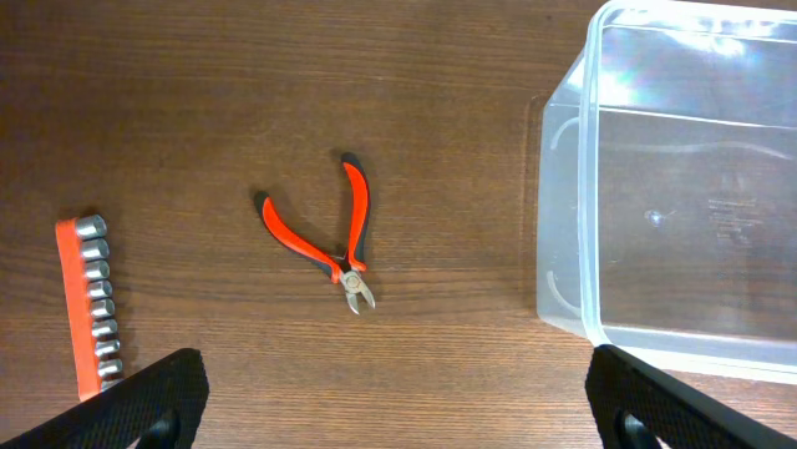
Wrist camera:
Suppose a sheet of paper hides the photo's right half. Would most of the container at (668, 205) be hidden?
yes

After a quarter turn to the left, which edge would the container at (668, 205) be closer to, the top or bottom?
top

